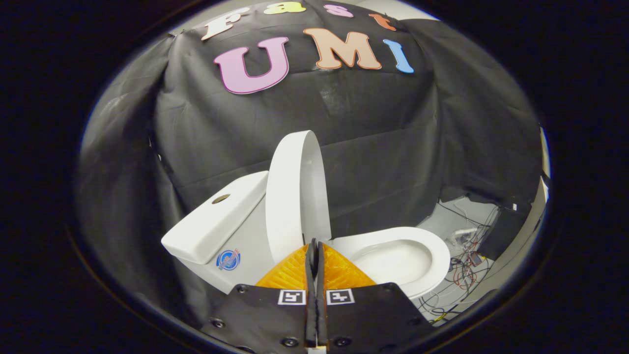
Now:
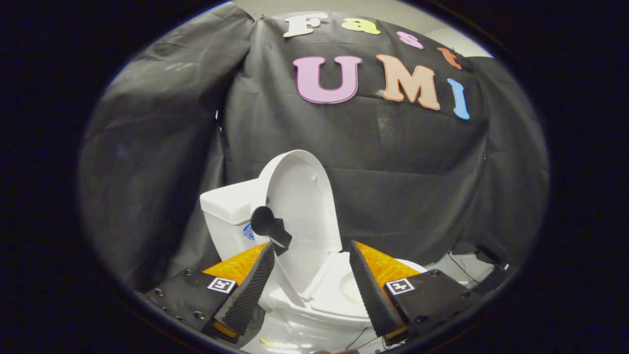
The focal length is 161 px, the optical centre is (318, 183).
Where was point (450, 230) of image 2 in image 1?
[430, 180]
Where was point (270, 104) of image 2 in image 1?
[200, 110]
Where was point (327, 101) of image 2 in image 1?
[259, 88]
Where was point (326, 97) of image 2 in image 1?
[258, 84]
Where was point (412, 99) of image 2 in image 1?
[350, 64]
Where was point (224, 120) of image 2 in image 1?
[159, 146]
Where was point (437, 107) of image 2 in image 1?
[378, 66]
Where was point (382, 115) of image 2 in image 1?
[323, 86]
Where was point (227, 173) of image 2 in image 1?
[184, 200]
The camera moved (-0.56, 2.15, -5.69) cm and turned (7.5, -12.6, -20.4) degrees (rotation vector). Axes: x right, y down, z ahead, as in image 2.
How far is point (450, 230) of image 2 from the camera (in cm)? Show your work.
Match in image 1: (430, 180)
Lens distortion: too large to triangulate
Estimated depth ≈ 72.1 cm
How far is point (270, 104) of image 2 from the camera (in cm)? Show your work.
Match in image 1: (200, 110)
Lens distortion: too large to triangulate
Estimated depth ≈ 62.0 cm
